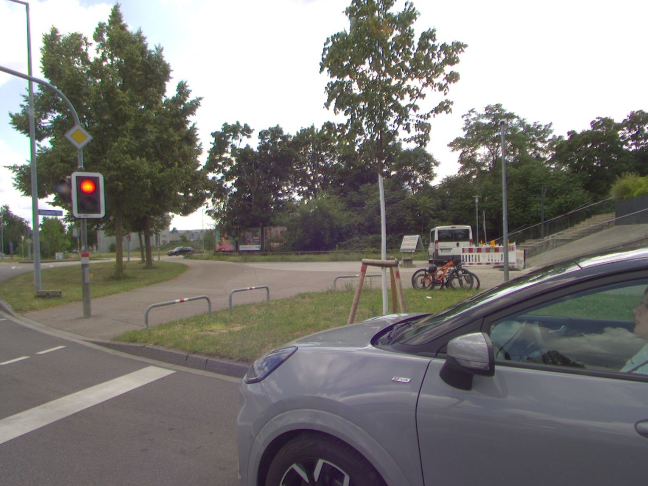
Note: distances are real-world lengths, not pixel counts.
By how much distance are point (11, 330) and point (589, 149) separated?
43670 mm

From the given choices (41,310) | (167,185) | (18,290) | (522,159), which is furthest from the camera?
(522,159)

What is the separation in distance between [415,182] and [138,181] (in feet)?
118

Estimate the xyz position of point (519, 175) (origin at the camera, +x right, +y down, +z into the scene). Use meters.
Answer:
(19.85, -6.57, 42.70)

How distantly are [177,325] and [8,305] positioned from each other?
660 cm

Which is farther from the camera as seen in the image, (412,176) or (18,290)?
(412,176)

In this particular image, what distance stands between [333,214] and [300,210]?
3.60 metres

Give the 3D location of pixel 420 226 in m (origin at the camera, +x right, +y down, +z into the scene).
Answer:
(10.26, -1.73, 44.46)

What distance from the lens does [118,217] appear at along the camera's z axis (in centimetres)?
2022

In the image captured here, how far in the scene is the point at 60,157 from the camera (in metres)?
16.8

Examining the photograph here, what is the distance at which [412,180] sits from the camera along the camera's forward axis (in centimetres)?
5096

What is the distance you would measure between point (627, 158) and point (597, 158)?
9.71 feet

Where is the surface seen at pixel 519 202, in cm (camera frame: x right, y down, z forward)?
(1910, -383, 4100)

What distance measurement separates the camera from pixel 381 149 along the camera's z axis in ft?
19.0

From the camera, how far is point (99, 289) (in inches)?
595

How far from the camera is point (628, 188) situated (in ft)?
66.7

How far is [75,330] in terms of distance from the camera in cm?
810

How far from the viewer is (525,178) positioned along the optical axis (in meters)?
42.1

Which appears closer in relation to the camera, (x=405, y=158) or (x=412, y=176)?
(x=405, y=158)

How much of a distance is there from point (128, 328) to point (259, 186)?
145ft

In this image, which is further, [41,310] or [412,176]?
[412,176]

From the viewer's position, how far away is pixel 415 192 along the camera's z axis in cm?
4971

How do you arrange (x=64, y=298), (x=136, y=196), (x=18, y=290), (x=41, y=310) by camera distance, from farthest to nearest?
(x=136, y=196)
(x=18, y=290)
(x=64, y=298)
(x=41, y=310)
